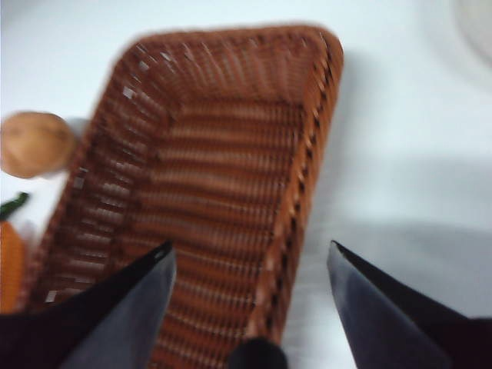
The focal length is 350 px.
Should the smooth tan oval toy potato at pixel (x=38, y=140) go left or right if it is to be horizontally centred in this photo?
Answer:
right
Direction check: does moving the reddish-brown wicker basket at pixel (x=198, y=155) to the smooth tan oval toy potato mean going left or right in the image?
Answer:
left
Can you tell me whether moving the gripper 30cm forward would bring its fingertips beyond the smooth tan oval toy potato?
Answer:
yes
